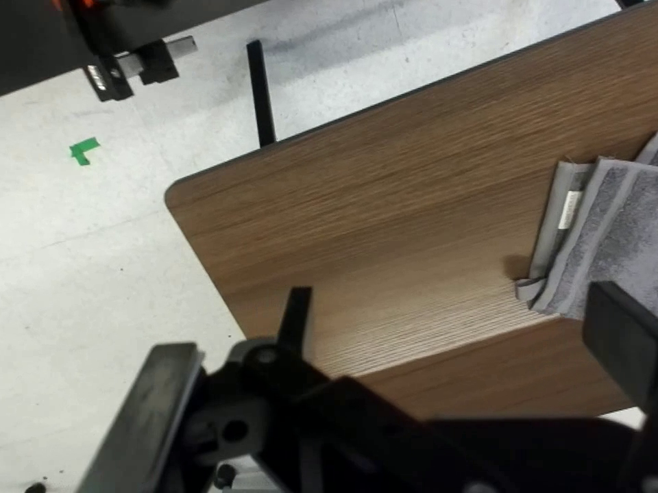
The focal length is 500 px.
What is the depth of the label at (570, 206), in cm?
50.0
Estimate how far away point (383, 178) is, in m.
0.491
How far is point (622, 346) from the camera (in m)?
0.136
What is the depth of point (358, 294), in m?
0.555
